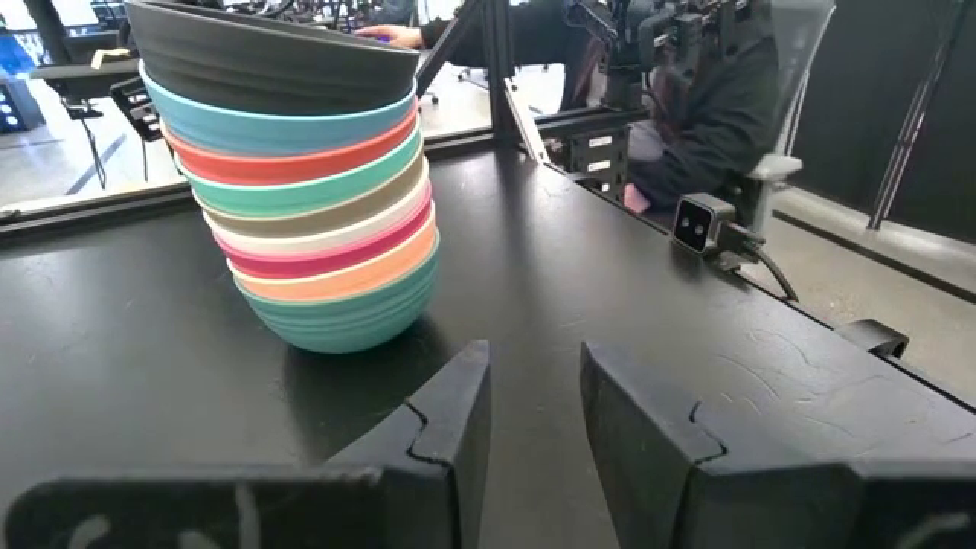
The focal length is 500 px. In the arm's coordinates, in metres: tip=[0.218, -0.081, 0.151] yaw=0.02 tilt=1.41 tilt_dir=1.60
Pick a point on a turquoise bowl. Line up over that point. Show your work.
Turquoise bowl: at (337, 327)
Where the gripper would land: below the picture
Offset right in the picture ≈ -0.123 m
Offset up in the picture ≈ 0.190 m
Picture right, in the arm's axes = (cos(yaw), sin(yaw)) = (cos(0.02), sin(0.02)) = (1.000, 0.020)
Picture up, in the arm's axes = (-sin(yaw), cos(yaw)) = (-0.020, 1.000)
Move = offset right × picture right + offset up × picture up = -0.123 × (1.000, 0.020) + 0.190 × (-0.020, 1.000) = (-0.127, 0.188) m
Goal = tip + move = (0.218, -0.081) + (-0.127, 0.188) = (0.091, 0.107) m
Length of the move = √((-0.127)² + 0.188²) = 0.227 m
Lined up before the move (within 0.02 m)? 0.227 ≥ 0.02, so no
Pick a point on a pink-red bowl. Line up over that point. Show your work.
Pink-red bowl: at (221, 168)
Where the gripper would land: below the picture
Offset right in the picture ≈ -0.156 m
Offset up in the picture ≈ 0.172 m
Picture right, in the arm's axes = (cos(yaw), sin(yaw)) = (cos(0.02), sin(0.02)) = (1.000, 0.020)
Picture up, in the arm's axes = (-sin(yaw), cos(yaw)) = (-0.020, 1.000)
Move = offset right × picture right + offset up × picture up = -0.156 × (1.000, 0.020) + 0.172 × (-0.020, 1.000) = (-0.159, 0.169) m
Goal = tip + move = (0.218, -0.081) + (-0.159, 0.169) = (0.059, 0.088) m
Length of the move = √((-0.159)² + 0.169²) = 0.232 m
Lined up before the move (within 0.02 m)? 0.232 ≥ 0.02, so no
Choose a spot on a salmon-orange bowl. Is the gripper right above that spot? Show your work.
Salmon-orange bowl: at (357, 279)
Where the gripper would land: below the picture
Offset right in the picture ≈ -0.102 m
Offset up in the picture ≈ 0.189 m
Picture right, in the arm's axes = (cos(yaw), sin(yaw)) = (cos(0.02), sin(0.02)) = (1.000, 0.020)
Picture up, in the arm's axes = (-sin(yaw), cos(yaw)) = (-0.020, 1.000)
Move = offset right × picture right + offset up × picture up = -0.102 × (1.000, 0.020) + 0.189 × (-0.020, 1.000) = (-0.106, 0.187) m
Goal = tip + move = (0.218, -0.081) + (-0.106, 0.187) = (0.112, 0.106) m
Length of the move = √((-0.106)² + 0.187²) = 0.215 m
Lined up (within 0.02 m)? 0.215 ≥ 0.02, so no
